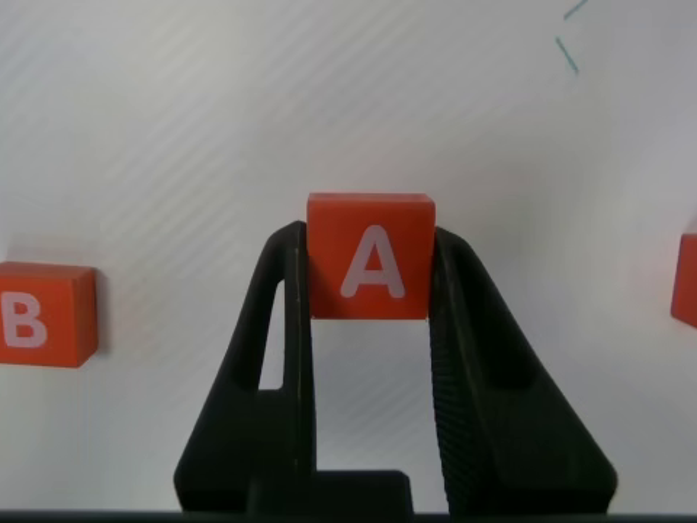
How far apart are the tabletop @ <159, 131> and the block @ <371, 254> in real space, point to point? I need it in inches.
3.1 in
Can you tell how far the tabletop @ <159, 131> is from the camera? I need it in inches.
5.5 in
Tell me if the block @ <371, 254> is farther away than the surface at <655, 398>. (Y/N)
N
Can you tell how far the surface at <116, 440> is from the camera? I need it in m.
0.162 m
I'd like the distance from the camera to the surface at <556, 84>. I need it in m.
0.147 m
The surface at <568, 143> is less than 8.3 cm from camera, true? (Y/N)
N
